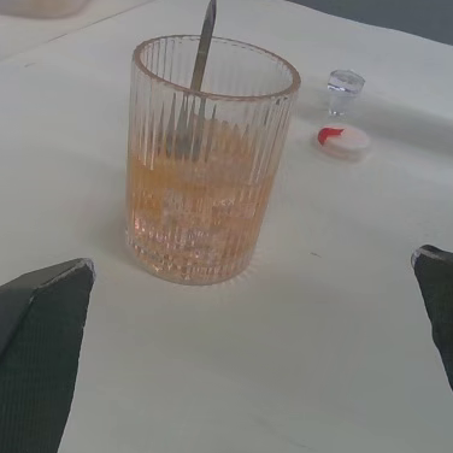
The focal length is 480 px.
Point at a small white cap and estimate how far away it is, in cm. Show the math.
Position in the image: (347, 142)
Endpoints: (319, 133), (367, 149)
Size in the image = sqrt((367 - 319)^2 + (149 - 133)^2) = 51 px
Actual size: about 3.7 cm
Depth = focal length * actual size / size in the image = 480 * 3.7 / 51 = 34.8 cm
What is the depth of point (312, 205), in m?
0.29
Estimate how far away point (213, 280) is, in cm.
22.7
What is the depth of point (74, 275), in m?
0.09
